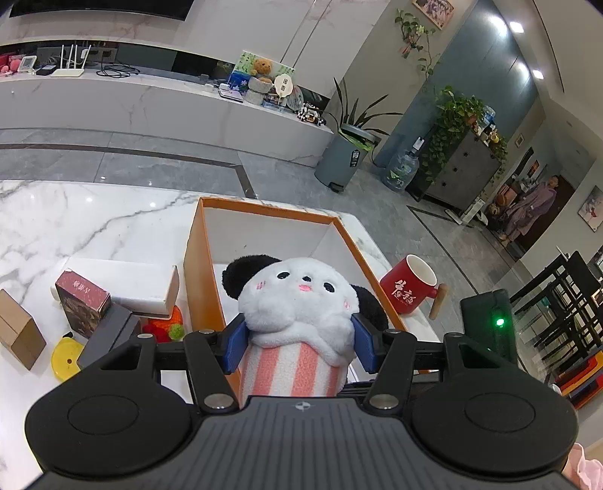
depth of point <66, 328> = 0.23 metres
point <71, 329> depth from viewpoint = 0.23 metres
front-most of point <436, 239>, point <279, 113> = point <279, 113>
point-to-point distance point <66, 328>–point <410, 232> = 2.03 metres
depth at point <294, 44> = 1.42 metres
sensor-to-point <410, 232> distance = 1.95 metres
